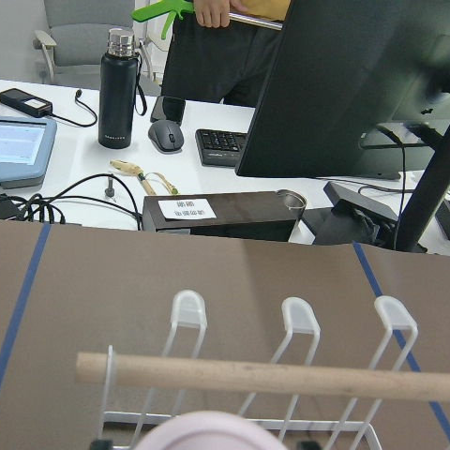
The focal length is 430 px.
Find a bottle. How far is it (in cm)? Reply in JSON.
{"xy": [119, 61], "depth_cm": 80.4}
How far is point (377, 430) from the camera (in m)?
0.375
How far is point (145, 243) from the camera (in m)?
0.529
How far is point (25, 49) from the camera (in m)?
2.246
